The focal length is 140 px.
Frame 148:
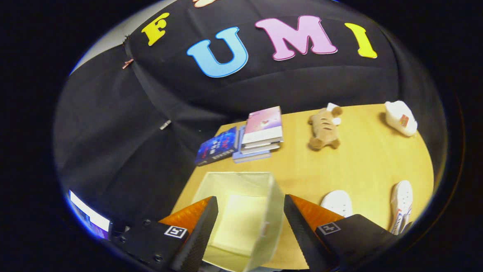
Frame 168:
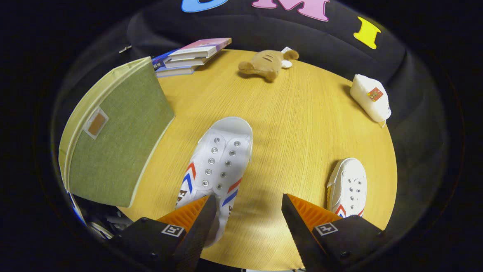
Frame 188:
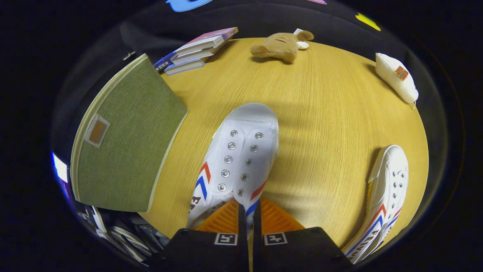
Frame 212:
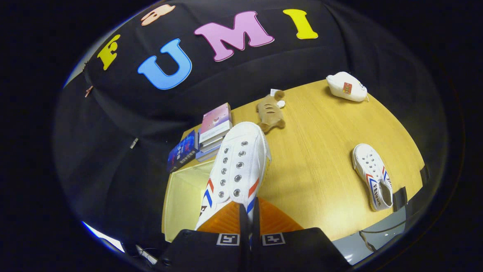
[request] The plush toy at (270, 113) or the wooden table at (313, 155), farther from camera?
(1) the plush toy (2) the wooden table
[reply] 1
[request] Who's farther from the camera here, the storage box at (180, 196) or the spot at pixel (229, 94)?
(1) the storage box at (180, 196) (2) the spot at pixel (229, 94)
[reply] 2
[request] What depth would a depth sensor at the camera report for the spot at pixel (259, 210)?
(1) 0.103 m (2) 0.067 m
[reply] 1
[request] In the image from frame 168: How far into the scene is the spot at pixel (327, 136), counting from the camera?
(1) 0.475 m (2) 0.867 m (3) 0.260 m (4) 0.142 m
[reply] 3
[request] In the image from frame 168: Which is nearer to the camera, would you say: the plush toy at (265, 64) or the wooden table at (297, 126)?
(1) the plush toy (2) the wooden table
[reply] 2
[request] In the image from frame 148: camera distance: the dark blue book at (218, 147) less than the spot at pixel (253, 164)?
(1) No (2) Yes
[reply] 1
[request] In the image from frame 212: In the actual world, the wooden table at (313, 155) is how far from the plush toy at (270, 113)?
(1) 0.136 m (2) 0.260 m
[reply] 2
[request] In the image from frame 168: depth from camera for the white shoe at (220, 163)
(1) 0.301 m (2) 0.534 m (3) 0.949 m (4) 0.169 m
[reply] 4
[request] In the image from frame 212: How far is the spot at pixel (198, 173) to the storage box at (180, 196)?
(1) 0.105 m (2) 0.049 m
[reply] 1
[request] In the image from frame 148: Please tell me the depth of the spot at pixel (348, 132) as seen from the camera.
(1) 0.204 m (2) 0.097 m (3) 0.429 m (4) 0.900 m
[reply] 3
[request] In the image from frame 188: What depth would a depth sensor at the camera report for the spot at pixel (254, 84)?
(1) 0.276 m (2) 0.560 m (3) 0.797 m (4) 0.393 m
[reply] 1
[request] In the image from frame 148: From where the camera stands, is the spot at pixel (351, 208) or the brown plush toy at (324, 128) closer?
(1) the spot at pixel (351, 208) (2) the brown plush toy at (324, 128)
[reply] 1
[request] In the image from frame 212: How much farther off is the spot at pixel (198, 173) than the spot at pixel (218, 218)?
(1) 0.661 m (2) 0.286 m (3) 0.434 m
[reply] 2
